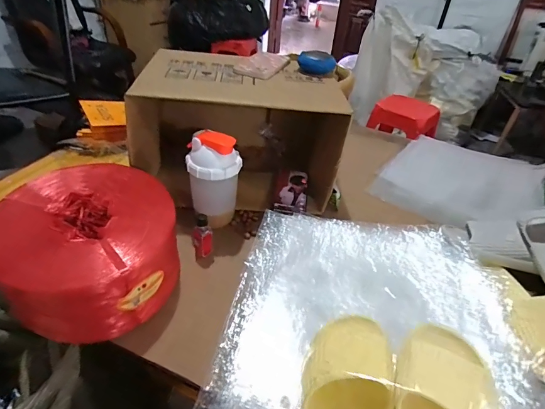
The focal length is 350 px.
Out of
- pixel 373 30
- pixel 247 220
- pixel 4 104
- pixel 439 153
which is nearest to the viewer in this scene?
pixel 247 220

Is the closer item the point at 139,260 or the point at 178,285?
the point at 139,260

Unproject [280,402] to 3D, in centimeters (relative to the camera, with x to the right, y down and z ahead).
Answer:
(1.0, 24.5, 43.5)

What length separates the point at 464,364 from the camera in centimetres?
39.1

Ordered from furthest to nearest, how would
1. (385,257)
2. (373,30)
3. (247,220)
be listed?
(373,30)
(247,220)
(385,257)

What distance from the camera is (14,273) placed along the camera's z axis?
0.47m

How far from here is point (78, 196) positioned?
575mm

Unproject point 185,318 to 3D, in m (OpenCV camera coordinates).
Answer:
(-0.140, 0.184, 0.566)

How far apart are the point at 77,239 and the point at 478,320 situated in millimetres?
605

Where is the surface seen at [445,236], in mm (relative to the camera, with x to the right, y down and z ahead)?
(340, 62, 693)

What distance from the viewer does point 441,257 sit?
0.64 meters

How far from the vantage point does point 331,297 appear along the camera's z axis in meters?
0.56

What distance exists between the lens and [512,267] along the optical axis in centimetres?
66.1

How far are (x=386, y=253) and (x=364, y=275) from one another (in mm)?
70

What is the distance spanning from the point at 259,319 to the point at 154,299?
164 mm

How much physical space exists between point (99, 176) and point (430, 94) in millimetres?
2603

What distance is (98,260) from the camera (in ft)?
1.54

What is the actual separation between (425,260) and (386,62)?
2.42 metres

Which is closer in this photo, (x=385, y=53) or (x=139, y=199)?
(x=139, y=199)

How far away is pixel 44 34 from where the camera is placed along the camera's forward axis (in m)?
1.97

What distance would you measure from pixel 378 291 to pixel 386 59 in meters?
2.49

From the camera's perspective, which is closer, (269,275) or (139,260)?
(139,260)

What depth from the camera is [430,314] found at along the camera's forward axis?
550 millimetres
